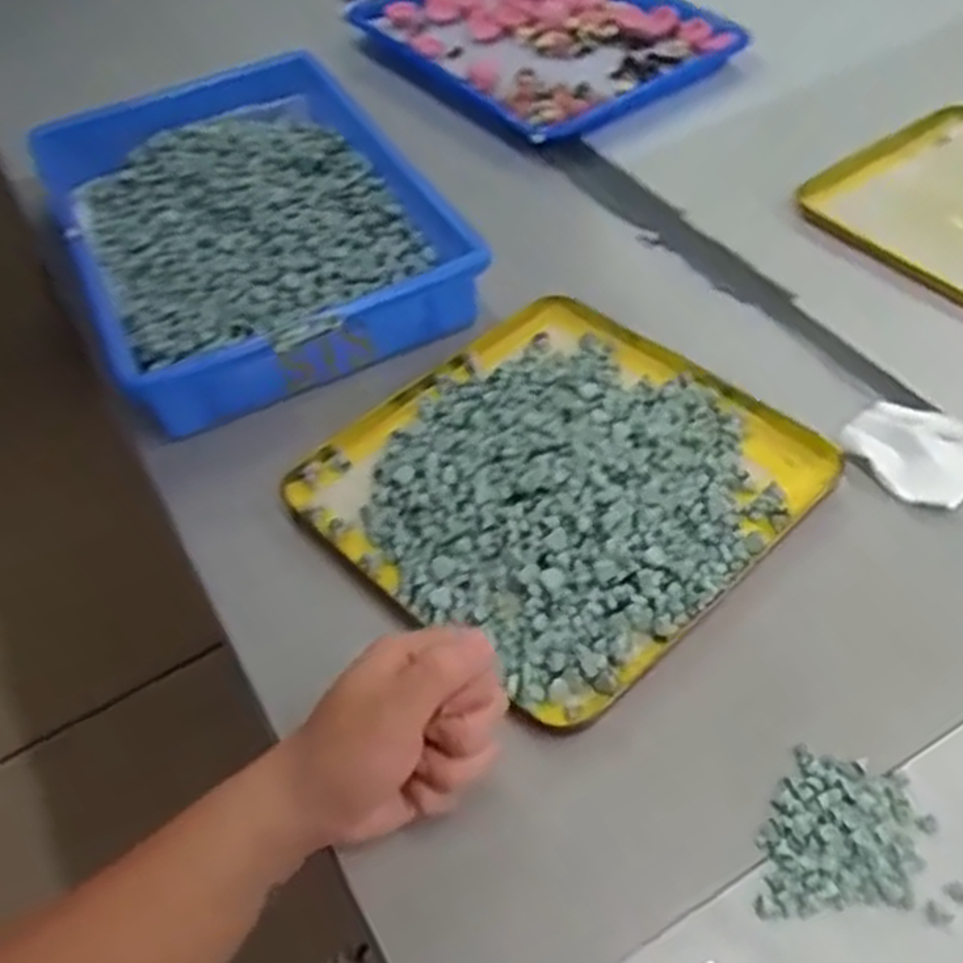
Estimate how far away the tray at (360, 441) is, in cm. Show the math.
Opposite edges: (522, 711), (807, 426)
Actual size ≈ 23.3 cm
Size in pixels = √((807 - 522)² + (711 - 426)²) = 403 px
Focal length ≈ 1020 px
Depth = focal length · actual size / size in pixels = 1020 · 23.3 / 403 = 59.0 cm
